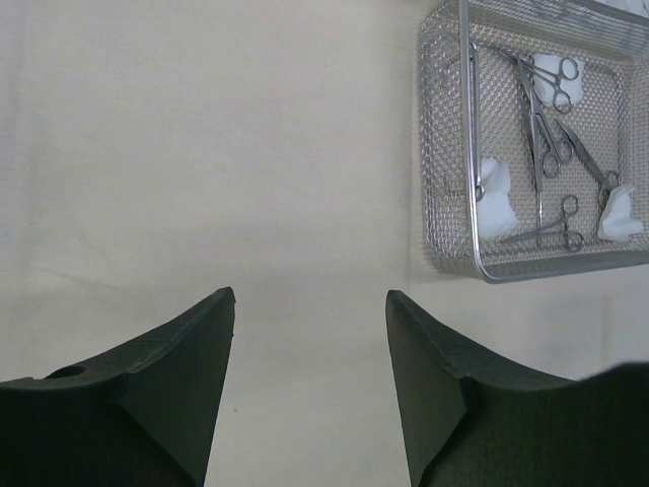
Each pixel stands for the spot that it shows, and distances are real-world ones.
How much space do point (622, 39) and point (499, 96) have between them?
181 millimetres

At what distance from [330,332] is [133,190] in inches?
7.14

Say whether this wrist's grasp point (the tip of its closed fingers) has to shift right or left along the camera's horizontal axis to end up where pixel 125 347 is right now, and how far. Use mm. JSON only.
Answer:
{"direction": "left", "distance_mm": 40}

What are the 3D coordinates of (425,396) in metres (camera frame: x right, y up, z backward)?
(0.023, -0.034, -0.092)

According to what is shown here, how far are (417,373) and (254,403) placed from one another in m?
0.233

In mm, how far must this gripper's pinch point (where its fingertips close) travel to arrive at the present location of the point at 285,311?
166

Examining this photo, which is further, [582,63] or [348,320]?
[582,63]

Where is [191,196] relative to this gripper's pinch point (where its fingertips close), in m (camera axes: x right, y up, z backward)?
(-0.089, 0.055, -0.129)

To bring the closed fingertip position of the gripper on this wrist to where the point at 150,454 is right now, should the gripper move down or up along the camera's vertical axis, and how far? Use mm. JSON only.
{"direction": "down", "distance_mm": 23}

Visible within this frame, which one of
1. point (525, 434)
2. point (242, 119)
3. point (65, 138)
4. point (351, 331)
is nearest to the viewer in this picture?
point (525, 434)

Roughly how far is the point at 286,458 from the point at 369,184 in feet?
0.765

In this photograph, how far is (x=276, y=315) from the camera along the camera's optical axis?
307mm

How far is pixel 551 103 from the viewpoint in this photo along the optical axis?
0.424m

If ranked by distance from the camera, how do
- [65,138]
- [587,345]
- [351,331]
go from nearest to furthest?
[65,138], [351,331], [587,345]

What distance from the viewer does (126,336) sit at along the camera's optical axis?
0.861 feet

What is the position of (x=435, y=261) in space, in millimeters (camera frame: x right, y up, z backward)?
(97, -12, -357)

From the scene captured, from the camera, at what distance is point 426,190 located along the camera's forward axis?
0.355 metres

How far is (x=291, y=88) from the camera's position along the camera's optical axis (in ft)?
1.008

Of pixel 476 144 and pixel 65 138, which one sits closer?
pixel 65 138

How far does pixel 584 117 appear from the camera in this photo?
45.7 cm

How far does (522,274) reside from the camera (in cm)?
32.8

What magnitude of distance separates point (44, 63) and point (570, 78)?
0.488 metres

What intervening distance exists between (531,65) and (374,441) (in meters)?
0.407

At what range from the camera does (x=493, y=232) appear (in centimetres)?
38.8

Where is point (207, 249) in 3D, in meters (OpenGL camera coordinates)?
(-0.086, 0.000, -0.284)

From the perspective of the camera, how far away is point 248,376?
29.9 centimetres

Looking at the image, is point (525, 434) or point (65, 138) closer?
point (525, 434)
